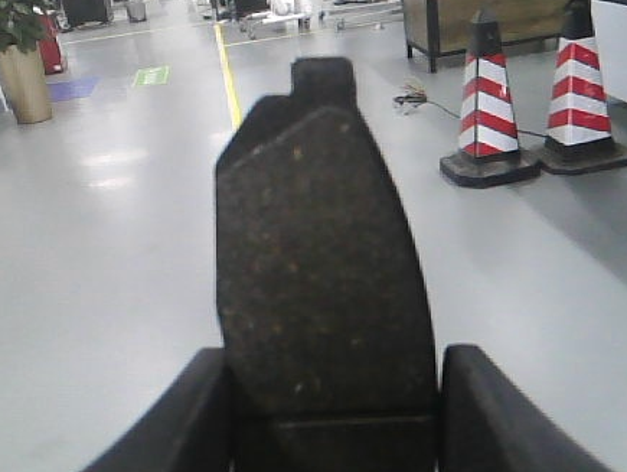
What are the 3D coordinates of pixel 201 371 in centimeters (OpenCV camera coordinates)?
(-1.9, 2.2, 11.9)

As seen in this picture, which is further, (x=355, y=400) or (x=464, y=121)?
(x=464, y=121)

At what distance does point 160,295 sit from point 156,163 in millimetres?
1454

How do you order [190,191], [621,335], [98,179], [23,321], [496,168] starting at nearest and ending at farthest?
[621,335]
[23,321]
[496,168]
[190,191]
[98,179]

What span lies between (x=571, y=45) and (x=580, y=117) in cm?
28.5

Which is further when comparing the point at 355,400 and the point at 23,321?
the point at 23,321

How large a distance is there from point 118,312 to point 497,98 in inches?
63.73

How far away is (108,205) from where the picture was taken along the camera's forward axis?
3.200 m

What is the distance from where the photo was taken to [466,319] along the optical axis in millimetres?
1952

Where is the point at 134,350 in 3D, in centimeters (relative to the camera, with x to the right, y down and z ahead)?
(-50.6, 32.3, 205.3)

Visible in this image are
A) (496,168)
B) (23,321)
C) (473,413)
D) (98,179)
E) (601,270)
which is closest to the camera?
(473,413)

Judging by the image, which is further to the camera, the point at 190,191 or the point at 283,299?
the point at 190,191

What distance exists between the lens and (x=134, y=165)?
370.5 centimetres

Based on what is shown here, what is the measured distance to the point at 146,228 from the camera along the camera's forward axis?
9.441 feet

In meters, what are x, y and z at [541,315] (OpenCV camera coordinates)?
(0.621, 0.216, 1.924)

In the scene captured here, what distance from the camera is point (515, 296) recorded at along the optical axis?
79.78 inches

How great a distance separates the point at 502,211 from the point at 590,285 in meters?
0.582

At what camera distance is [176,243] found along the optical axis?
8.834 ft

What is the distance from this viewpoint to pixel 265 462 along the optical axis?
0.403 ft

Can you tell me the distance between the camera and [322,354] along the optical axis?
0.122 metres

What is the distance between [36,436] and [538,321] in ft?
4.273

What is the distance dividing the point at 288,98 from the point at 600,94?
291.7 centimetres

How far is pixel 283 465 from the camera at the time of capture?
0.405 ft
